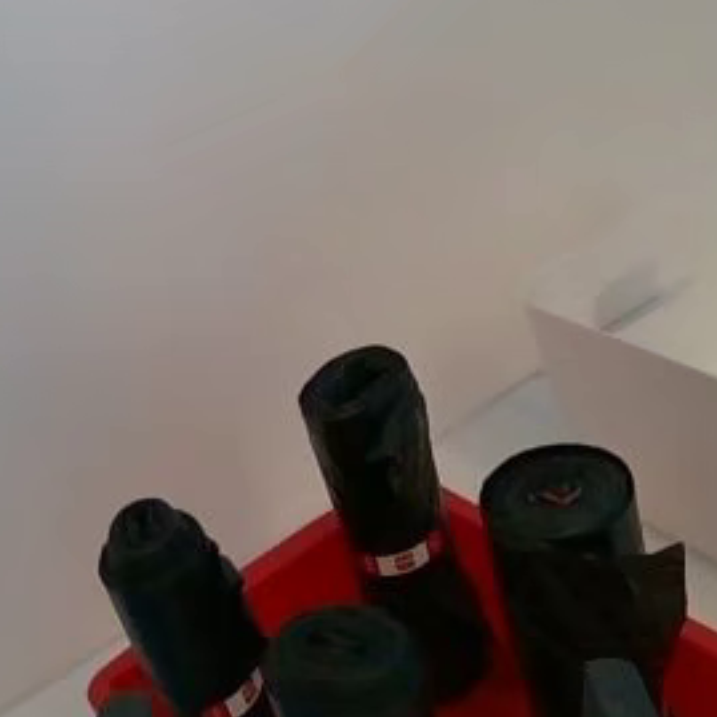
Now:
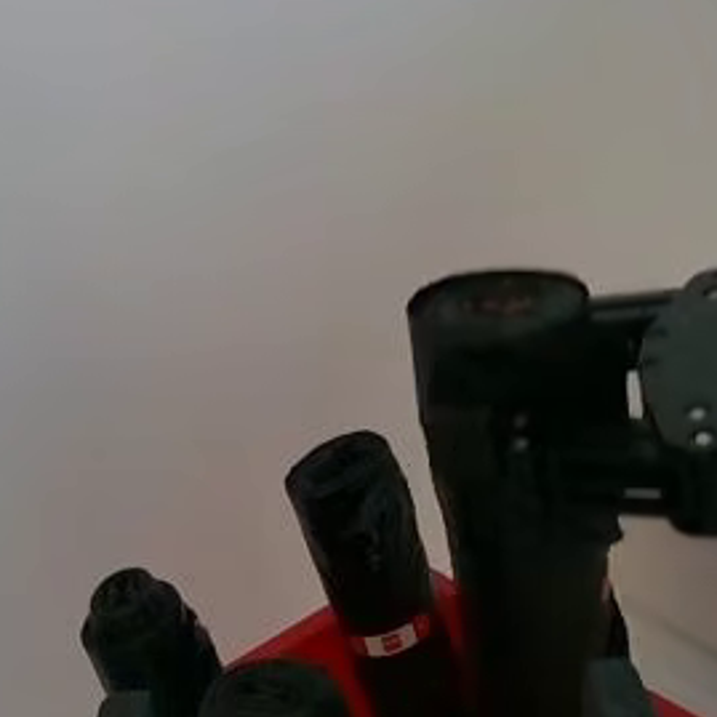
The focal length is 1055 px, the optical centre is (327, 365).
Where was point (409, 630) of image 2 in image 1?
[421, 549]
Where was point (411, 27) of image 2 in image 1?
out of view
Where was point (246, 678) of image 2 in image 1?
[311, 625]
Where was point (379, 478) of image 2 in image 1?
[400, 398]
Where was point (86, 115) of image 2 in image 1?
out of view
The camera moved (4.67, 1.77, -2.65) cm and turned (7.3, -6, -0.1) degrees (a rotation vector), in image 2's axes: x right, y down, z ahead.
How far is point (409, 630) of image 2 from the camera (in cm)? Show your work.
Match in image 1: (421, 549)
Lens distortion: small
Without the rotation = (421, 549) rotated by (-7.3, 6, 0.1) degrees = (538, 696)
Parallax in x = 538 − 409 = 129 px
Pixels from centre = 538 − 327 = 211 px
Depth = (focal length × move right − pixels from centre × move ahead) / parallax = (1055 × 4.67 − 211 × (-2.65)) / 129 = (4926.85 − (-559.15)) / 129 = 5486 / 129 = 42.5 cm
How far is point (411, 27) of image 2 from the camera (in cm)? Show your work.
Match in image 1: out of view, so can't triangulate
Depth ≈ 56.3 cm
